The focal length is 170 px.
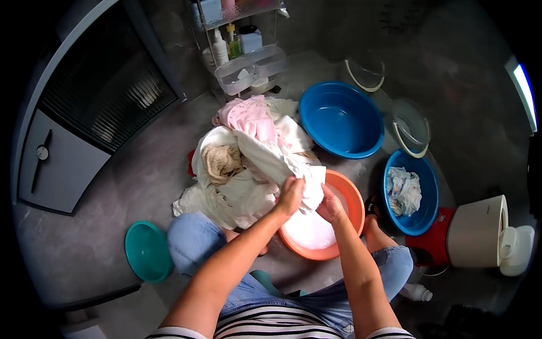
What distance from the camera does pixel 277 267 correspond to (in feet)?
2.423

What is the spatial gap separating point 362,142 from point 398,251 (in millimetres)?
685

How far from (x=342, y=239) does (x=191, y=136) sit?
907 mm

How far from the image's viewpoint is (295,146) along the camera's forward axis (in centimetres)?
75.3

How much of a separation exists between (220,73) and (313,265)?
95.6 centimetres

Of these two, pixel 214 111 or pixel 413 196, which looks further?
pixel 214 111

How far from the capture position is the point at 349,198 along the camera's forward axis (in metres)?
0.729

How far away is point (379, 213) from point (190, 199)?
904 mm

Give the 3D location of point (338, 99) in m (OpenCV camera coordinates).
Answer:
(0.334, -0.420, 0.847)

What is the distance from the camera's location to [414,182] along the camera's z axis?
776 mm

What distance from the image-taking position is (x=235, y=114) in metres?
0.718

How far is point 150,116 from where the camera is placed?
0.403 metres

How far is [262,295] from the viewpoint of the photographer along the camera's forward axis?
1.265ft

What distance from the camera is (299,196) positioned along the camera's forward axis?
1.201ft

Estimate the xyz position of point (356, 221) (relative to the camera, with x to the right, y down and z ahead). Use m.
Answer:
(0.347, 0.199, 0.692)

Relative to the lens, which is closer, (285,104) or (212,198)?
(212,198)

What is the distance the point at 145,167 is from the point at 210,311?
3.191ft

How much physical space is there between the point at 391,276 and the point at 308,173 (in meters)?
0.349

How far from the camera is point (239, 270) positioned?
30.3 centimetres

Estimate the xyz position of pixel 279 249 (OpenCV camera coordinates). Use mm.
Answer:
(9, 340, 755)

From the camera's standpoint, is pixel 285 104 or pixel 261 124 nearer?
pixel 261 124
